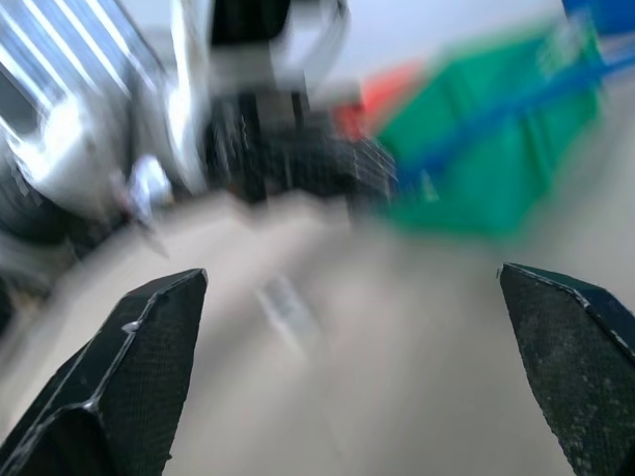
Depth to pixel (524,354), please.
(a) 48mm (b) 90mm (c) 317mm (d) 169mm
(b)
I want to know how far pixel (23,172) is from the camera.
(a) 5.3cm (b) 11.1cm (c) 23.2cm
(c)
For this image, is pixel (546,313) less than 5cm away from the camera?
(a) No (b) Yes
(a)
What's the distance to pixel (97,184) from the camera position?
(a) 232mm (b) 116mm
(a)
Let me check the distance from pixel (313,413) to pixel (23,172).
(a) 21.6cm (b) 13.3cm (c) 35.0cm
(a)
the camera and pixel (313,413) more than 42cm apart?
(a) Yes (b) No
(b)
